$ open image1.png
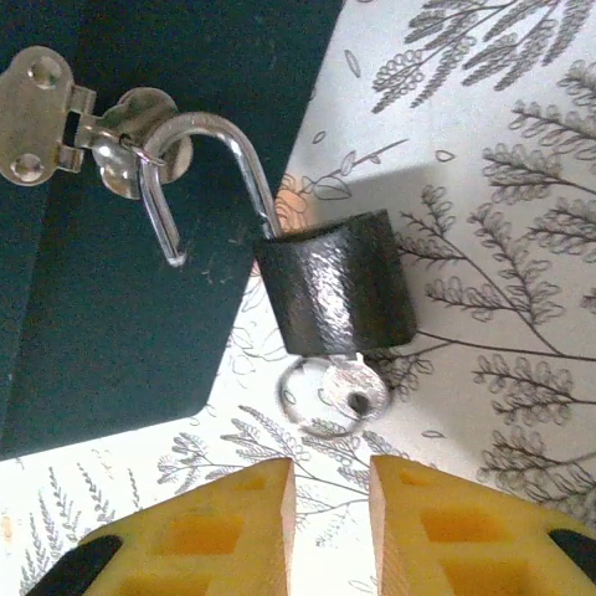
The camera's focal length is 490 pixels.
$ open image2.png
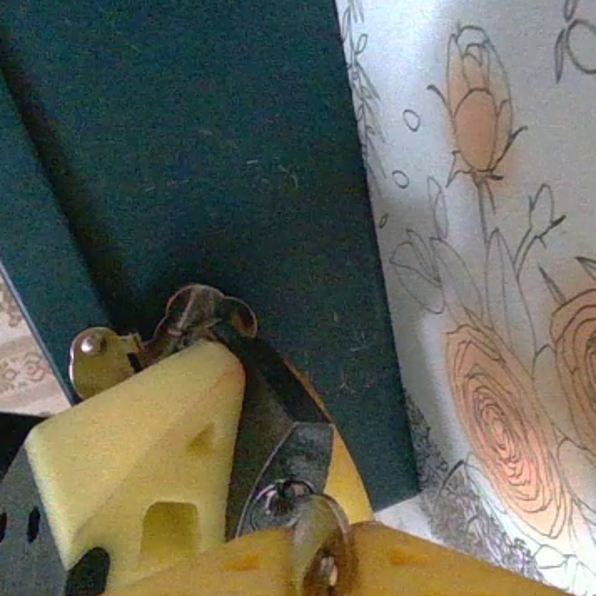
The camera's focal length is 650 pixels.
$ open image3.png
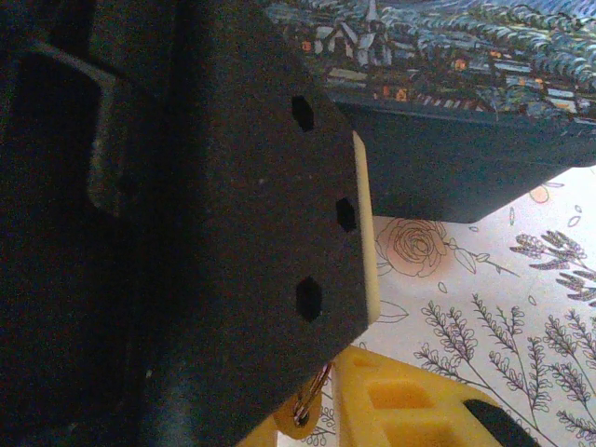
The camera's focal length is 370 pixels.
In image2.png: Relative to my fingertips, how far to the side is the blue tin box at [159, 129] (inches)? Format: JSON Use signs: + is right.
{"right_in": -1}
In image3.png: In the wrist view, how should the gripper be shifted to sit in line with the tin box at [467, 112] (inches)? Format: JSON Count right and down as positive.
{"right_in": 2, "down_in": -2}
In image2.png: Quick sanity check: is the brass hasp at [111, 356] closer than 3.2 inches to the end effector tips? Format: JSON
{"answer": true}
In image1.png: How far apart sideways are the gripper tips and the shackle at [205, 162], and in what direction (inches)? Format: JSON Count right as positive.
{"right_in": -1}
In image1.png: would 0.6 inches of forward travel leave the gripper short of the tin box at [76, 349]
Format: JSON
{"answer": true}
